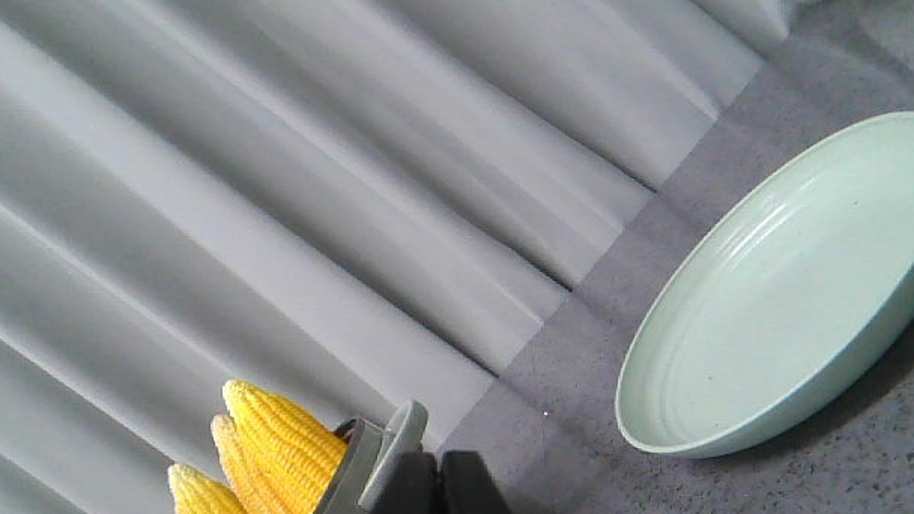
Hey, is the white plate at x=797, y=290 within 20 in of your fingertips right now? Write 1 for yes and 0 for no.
1
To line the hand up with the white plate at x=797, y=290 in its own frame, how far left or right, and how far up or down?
right: 7.1 in / down: 1.9 in
